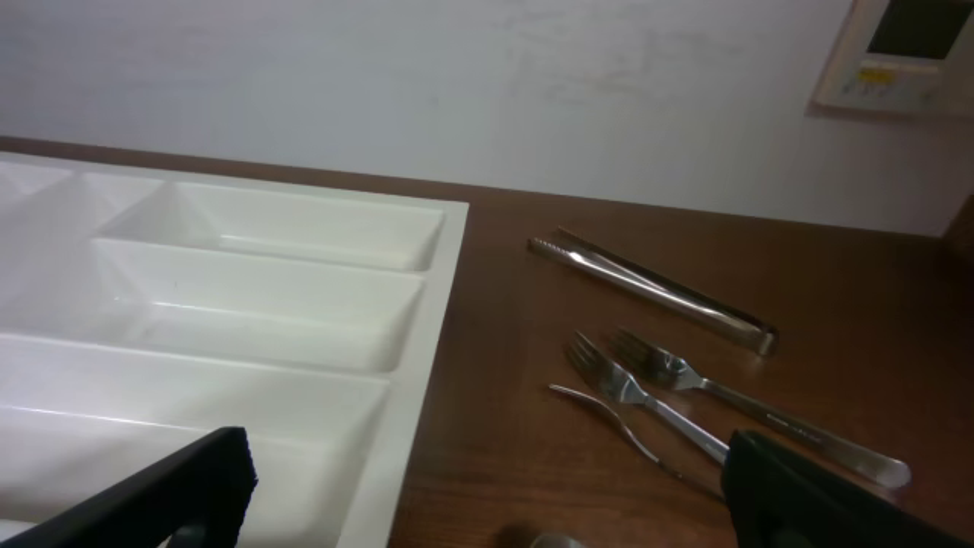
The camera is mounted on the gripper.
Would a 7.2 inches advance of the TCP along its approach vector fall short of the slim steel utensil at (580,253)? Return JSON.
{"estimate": true}

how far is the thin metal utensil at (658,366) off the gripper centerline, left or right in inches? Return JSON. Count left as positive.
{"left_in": -4.8}

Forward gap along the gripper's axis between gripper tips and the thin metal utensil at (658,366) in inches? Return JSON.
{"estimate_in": 8.6}

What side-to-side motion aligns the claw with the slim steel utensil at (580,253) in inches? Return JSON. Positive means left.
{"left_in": -3.6}

